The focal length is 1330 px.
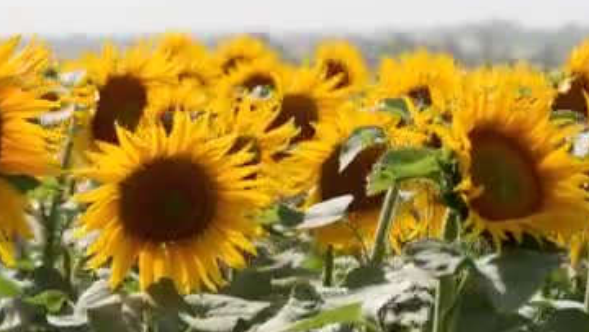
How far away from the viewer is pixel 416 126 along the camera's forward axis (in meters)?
2.97

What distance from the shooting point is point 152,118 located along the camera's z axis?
3.84 metres

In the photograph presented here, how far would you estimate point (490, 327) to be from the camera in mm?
3084

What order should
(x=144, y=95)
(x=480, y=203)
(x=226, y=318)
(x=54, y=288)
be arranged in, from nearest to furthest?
1. (x=480, y=203)
2. (x=226, y=318)
3. (x=54, y=288)
4. (x=144, y=95)

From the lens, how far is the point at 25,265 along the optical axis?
4.62 m

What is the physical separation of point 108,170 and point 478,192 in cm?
115

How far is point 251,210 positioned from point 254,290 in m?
0.21

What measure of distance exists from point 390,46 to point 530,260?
202 inches

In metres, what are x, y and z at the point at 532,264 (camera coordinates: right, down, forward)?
(0.45, 0.19, 2.57)

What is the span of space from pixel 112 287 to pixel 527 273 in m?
1.25

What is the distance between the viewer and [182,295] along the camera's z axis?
3.46 meters

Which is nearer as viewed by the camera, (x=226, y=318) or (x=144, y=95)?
(x=226, y=318)

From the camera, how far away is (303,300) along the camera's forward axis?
346cm

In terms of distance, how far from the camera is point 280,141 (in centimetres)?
414

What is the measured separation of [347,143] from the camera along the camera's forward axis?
328 cm

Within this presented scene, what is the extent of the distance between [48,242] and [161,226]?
109 centimetres

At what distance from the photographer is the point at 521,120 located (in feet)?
9.13

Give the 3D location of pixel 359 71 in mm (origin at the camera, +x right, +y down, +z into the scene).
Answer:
(366, -537, 7535)

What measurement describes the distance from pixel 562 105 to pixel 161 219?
181 centimetres

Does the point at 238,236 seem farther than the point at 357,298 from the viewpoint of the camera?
Yes

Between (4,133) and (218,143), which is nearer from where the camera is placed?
(4,133)

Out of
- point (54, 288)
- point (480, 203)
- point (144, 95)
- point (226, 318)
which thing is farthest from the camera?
point (144, 95)

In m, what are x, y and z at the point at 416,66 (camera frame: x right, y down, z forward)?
(0.48, -0.39, 5.27)
